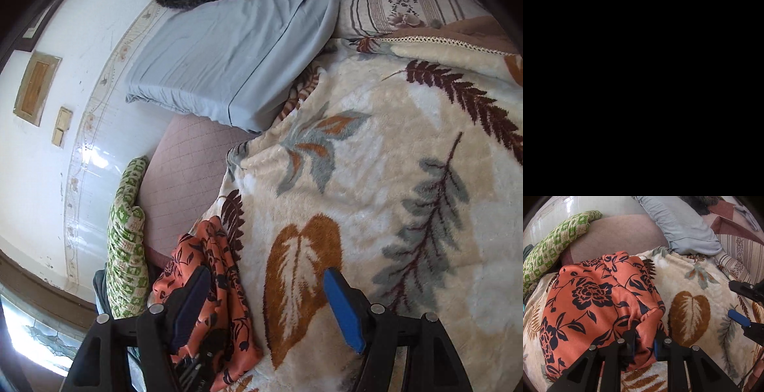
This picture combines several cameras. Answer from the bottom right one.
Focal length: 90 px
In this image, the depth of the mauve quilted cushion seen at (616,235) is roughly 12 in.
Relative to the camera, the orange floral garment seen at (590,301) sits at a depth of 5 in.
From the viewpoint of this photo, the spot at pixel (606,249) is 13 in away.
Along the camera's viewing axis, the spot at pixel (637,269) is 6 in out.
